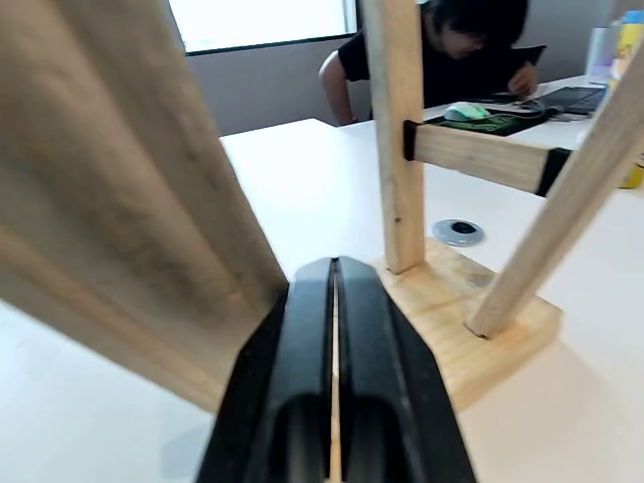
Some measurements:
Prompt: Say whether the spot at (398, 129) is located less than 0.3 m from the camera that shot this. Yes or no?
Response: yes

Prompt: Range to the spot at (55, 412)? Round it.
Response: 0.22 m

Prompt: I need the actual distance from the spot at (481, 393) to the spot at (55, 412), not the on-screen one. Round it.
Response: 0.30 m

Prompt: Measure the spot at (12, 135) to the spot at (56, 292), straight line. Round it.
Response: 0.03 m

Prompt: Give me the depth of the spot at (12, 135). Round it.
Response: 0.05 m

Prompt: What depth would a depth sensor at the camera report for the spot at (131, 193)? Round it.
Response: 0.06 m

